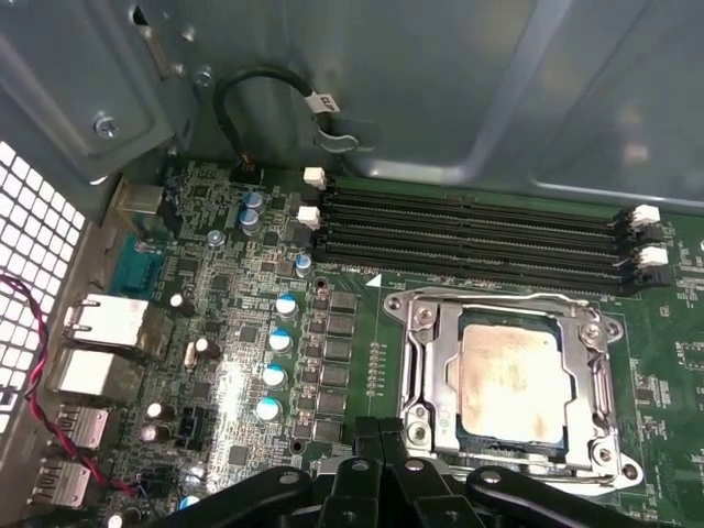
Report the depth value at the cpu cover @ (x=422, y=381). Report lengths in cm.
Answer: Close to 17.0 cm.
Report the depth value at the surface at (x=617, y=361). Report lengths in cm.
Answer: Close to 18.1 cm.
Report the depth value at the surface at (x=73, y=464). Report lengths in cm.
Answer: Close to 14.5 cm.
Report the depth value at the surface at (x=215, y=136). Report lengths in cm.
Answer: Close to 19.3 cm.
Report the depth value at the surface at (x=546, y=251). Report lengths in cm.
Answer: Close to 19.6 cm.
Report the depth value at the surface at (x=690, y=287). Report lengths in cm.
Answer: Close to 19.5 cm.
